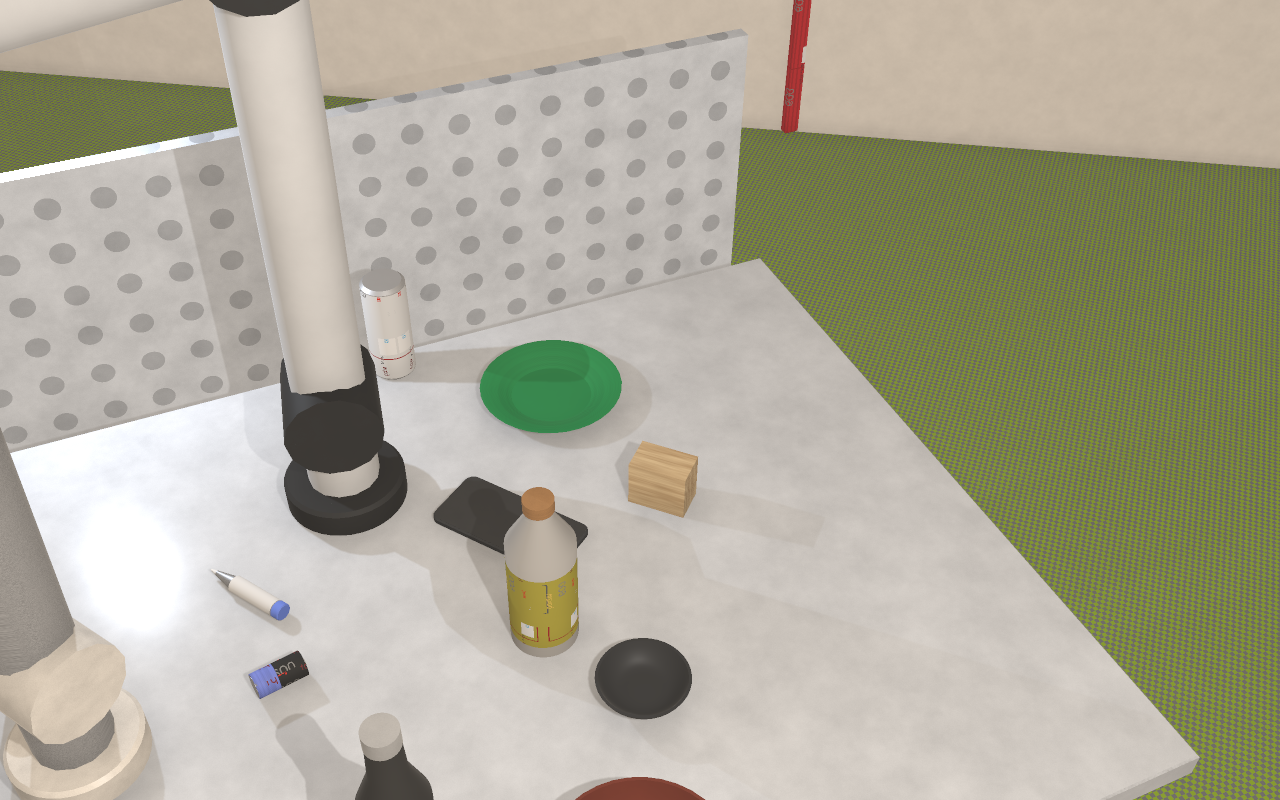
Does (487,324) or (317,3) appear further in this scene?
(317,3)

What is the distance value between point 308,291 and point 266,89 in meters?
0.207

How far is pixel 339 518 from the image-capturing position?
1371 mm

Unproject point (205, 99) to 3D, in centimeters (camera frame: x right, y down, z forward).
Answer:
(-130.4, -90.2, 390.9)

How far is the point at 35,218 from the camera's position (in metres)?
1.425

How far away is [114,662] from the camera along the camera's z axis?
109.8cm

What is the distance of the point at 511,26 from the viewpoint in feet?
12.183

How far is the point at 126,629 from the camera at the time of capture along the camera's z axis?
1.297 meters

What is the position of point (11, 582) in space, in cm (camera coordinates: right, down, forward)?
(-47.7, 13.9, 98.9)

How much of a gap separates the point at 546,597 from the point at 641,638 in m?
0.113

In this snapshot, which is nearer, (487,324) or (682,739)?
(682,739)

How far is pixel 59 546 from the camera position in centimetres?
137.7

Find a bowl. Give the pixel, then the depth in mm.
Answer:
(643, 678), 1258 mm

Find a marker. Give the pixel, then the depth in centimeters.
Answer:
(254, 595), 130.9 centimeters

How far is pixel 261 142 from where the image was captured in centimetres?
110.5

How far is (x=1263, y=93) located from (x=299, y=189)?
3.219 m

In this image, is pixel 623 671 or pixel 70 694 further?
pixel 623 671

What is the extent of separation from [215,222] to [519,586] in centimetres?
61.9

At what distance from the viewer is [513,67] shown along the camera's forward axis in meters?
3.798
